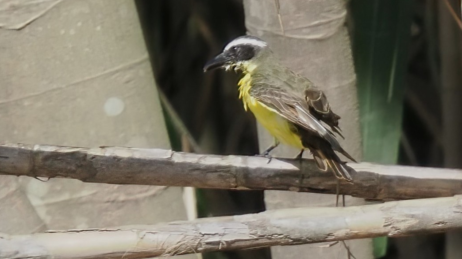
ok so the green leaf at [380, 70] and the bird, which one is further away from the camera in this shot
Format: JSON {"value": "green leaf"}
What's the distance from my viewpoint to the spot at pixel [278, 216]? In centimeters, please. Format: JSON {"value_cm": 83.4}
The spot at pixel [417, 47] is how far from the camera? In centimeters, please. Format: JSON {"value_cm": 159.1}
